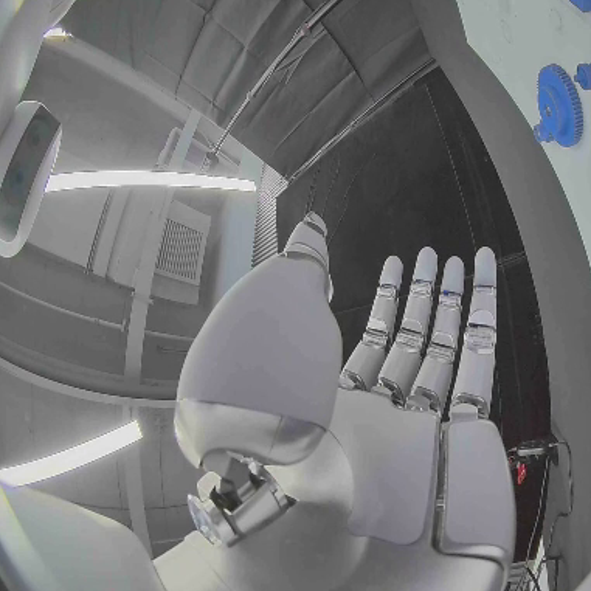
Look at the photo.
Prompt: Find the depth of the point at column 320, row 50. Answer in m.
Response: 0.745 metres or so.

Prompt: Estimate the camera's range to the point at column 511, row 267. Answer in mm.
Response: Estimated at 429 millimetres.

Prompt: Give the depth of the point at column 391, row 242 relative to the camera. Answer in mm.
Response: 721 millimetres or so.

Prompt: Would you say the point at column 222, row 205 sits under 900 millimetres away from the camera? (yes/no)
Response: no

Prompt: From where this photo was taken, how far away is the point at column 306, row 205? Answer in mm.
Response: It's roughly 1089 millimetres from the lens.

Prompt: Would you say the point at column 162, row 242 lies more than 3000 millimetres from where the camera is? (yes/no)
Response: no

